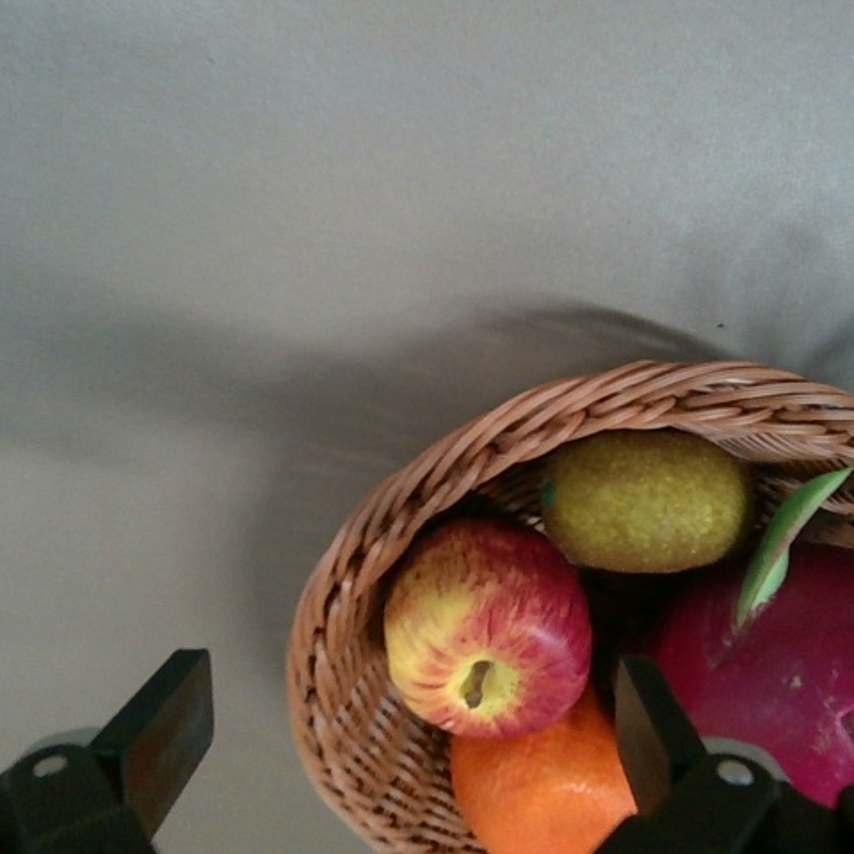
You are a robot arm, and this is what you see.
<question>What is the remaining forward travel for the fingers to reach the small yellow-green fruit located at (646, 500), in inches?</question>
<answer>The small yellow-green fruit located at (646, 500): 1.6 inches.</answer>
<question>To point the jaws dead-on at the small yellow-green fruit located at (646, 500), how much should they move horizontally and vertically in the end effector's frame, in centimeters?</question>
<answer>Move 6.5 centimeters right and 3.9 centimeters up.</answer>
